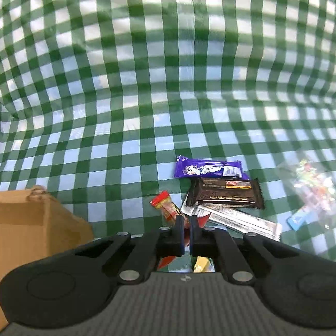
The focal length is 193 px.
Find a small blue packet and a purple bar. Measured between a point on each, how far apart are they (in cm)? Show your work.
Small blue packet: pixel (299, 219), depth: about 28.0 cm
Purple bar: pixel (207, 169), depth: about 29.7 cm
Gap across the image: about 18.1 cm
Depth gap = 29.7 - 28.0 = 1.7 cm
Distance = sqrt(gap across the image^2 + depth gap^2) = sqrt(18.1^2 + 1.7^2) = 18.2 cm
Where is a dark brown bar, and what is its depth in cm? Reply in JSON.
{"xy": [225, 198], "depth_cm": 28.1}
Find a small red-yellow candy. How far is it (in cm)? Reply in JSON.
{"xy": [166, 209], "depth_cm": 27.8}
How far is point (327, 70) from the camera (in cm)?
35.6
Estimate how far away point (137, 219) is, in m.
0.276
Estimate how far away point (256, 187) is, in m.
0.298
